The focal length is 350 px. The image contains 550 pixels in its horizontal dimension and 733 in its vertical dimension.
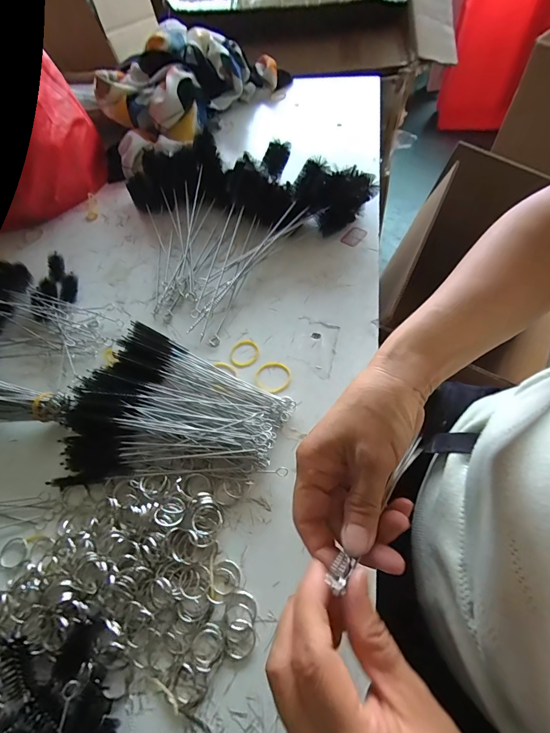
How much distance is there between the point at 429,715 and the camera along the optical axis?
0.158m

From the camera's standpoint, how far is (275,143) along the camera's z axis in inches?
20.98

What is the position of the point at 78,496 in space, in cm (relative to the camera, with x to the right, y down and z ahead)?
(-18.5, 12.3, 33.4)

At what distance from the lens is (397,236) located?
1.554 meters

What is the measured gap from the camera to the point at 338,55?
887 millimetres

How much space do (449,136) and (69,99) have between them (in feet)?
6.907

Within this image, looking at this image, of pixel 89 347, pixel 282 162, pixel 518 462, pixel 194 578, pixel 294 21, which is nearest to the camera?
pixel 518 462

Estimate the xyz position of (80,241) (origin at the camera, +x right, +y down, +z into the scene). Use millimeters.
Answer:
(-293, -188, 531)

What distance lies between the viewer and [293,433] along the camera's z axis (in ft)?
1.140

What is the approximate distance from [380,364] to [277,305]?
0.228 metres

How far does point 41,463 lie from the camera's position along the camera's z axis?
349 mm

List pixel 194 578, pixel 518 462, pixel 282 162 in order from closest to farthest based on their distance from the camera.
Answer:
pixel 518 462 < pixel 194 578 < pixel 282 162

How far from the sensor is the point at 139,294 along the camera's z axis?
466 millimetres

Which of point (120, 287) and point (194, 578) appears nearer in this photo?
point (194, 578)

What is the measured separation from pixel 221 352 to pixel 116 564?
0.223 metres

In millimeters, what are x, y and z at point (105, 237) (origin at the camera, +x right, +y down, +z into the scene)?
(-255, -194, 532)

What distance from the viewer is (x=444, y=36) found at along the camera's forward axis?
2.864 feet

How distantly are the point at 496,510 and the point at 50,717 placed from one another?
33.4 cm

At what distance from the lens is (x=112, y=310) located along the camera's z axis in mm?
445

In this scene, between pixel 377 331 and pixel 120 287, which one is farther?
pixel 120 287

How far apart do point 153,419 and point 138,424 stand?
15mm

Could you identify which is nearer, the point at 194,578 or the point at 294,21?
the point at 194,578

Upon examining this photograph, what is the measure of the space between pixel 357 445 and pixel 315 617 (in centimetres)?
8.7
